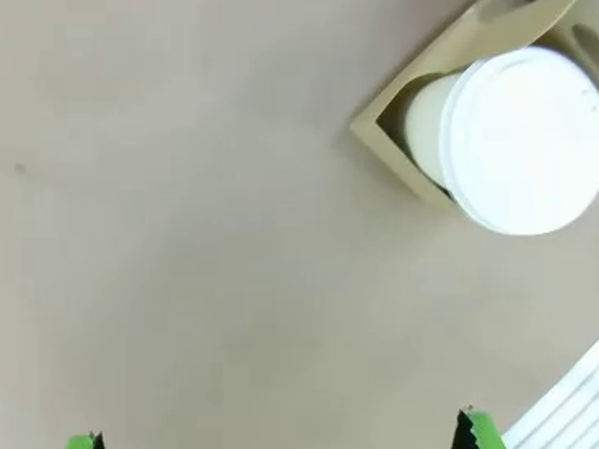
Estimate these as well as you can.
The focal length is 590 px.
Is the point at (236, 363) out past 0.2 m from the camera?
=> yes
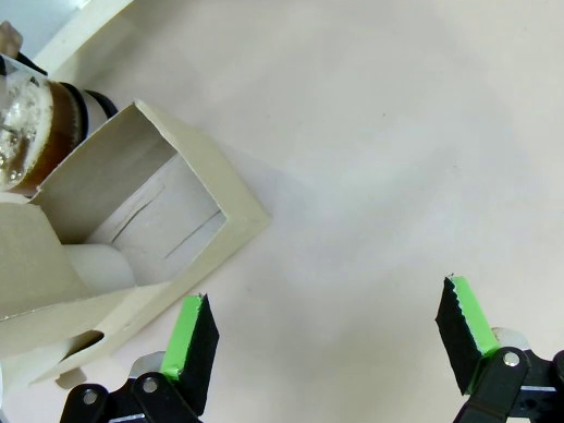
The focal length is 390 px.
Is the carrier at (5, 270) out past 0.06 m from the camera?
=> yes
